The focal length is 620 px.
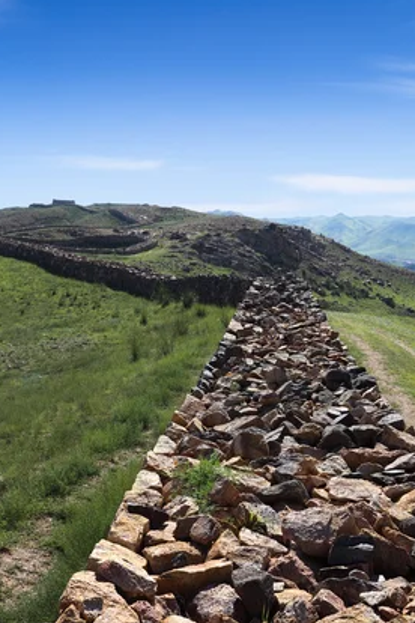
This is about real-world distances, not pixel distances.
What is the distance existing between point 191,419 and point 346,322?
20282 millimetres

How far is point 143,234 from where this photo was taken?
5818cm

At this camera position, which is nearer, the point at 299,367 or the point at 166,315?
the point at 299,367

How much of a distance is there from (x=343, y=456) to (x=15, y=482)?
16.5ft

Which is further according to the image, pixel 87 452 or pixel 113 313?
pixel 113 313

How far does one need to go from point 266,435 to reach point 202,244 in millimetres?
42549

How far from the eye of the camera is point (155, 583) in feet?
15.1

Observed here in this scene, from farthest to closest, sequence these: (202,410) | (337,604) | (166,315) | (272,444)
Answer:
1. (166,315)
2. (202,410)
3. (272,444)
4. (337,604)

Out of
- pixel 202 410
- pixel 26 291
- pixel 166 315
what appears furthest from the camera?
pixel 26 291

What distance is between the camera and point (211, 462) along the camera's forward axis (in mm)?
6543

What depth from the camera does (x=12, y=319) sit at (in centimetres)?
2652

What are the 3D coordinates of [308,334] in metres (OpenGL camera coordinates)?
(2.33, -0.53, -14.31)

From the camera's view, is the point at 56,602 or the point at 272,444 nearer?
the point at 56,602

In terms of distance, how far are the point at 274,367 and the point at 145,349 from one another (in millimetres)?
8207

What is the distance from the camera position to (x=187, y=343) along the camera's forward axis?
1815cm

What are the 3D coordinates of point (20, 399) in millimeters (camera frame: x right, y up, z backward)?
(-4513, -2119, -14786)

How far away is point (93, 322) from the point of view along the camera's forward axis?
24.4 meters

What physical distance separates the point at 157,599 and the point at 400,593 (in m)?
1.69

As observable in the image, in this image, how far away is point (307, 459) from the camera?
6.67 m

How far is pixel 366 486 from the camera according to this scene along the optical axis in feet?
20.3

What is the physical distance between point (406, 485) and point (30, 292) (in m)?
27.9

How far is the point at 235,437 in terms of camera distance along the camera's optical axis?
734 cm

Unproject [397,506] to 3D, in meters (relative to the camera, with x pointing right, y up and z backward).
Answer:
(1.76, -1.80, -5.86)
